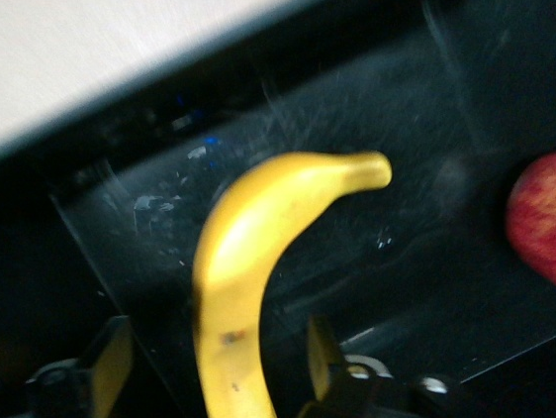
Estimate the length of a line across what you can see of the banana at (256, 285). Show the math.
Actual span ≈ 12.6 cm
Edges: (204, 395), (321, 153)
Span in the image = √((321 − 204)² + (395 − 153)²) = 269 px
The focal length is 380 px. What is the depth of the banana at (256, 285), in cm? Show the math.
Distance from the camera = focal length × actual span ÷ span in the image = 380 × 12.6 ÷ 269 = 17.8 cm
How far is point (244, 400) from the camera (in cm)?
17.7
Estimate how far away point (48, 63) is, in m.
0.189
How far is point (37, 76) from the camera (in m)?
0.189
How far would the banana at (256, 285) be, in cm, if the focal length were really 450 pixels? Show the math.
Distance from the camera = focal length × actual span ÷ span in the image = 450 × 12.6 ÷ 269 = 21.1 cm
